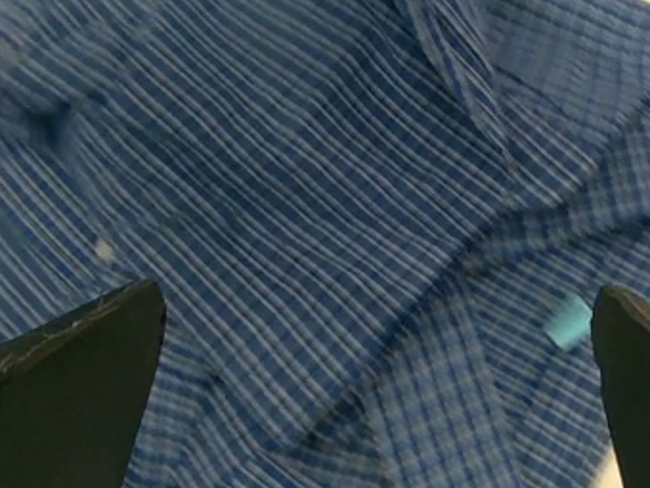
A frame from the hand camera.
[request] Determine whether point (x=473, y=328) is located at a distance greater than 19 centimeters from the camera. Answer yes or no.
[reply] yes
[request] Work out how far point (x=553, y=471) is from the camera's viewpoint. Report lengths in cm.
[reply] 27.6 centimeters
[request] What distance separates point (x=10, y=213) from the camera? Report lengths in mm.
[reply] 285 millimeters
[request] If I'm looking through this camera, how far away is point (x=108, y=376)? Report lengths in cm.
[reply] 13.0 centimeters
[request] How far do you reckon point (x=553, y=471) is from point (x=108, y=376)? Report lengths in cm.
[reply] 20.0 centimeters
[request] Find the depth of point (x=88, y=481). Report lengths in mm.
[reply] 123 millimeters
